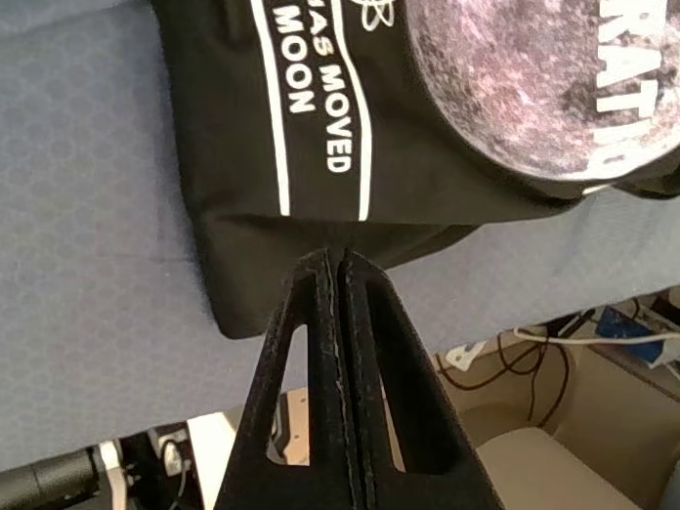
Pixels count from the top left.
Input: From where this photo was taken, how far away is the surface at (171, 342)? A rough figure will do. Tell me briefly.
Output: Around 241 mm.
Input: Measure the surface at (162, 95) to the surface at (525, 392), straight line. A rough figure will do. Tell me briefly.
Output: Close to 1231 mm.
Input: What distance separates the surface at (162, 95) from the camera? A rough figure will do. Tell me briefly.
Output: 197 mm from the camera.
Input: Is the surface at (397, 28) nearer the camera than the surface at (525, 392), or is it the reverse? Tell me briefly.
Output: The surface at (397, 28) is closer to the camera.
Input: Camera-to-surface at (137, 364) range? A rough figure will do. Tell me briefly.
Output: Approximately 239 mm.
